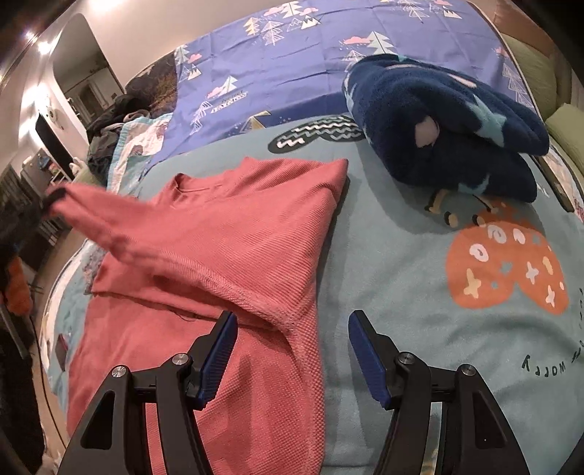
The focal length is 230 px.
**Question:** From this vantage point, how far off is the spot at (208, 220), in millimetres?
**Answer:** 212

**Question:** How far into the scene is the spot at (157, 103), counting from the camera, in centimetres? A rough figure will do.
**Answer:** 85

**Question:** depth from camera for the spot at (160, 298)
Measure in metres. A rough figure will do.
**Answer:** 0.18

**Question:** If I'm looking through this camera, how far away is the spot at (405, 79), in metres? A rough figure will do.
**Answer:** 0.11

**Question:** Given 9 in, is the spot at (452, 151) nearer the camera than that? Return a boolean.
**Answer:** true

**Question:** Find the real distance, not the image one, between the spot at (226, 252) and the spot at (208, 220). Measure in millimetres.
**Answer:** 62

